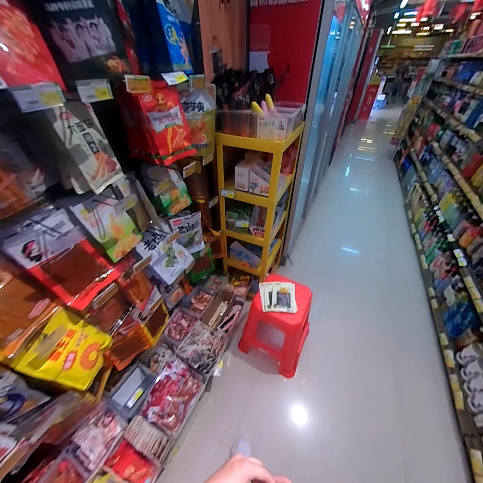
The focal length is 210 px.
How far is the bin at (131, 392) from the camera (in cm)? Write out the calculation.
Endpoints: (149, 370), (114, 410)
Real size ≈ 27.5 cm
Apparent size = √((149 − 114)² + (410 − 370)²) = 53 px
Depth = focal length × real size / apparent size = 210 × 27.5 / 53 = 109.0 cm
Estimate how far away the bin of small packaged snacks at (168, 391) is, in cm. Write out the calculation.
Endpoints: (190, 368), (155, 425)
Real size ≈ 34.9 cm
Apparent size = √((190 − 155)² + (425 − 368)²) = 67 px
Depth = focal length × real size / apparent size = 210 × 34.9 / 67 = 109.4 cm
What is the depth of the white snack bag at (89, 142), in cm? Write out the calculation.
Endpoints: (66, 102), (102, 190)
Real size ≈ 30.4 cm
Apparent size = √((102 − 66)² + (190 − 102)²) = 95 px
Depth = focal length × real size / apparent size = 210 × 30.4 / 95 = 67.2 cm
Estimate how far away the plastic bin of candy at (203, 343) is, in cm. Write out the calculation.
Endpoints: (216, 331), (192, 367)
Real size ≈ 25.7 cm
Apparent size = √((216 − 192)² + (367 − 331)²) = 43 px
Depth = focal length × real size / apparent size = 210 × 25.7 / 43 = 125.5 cm
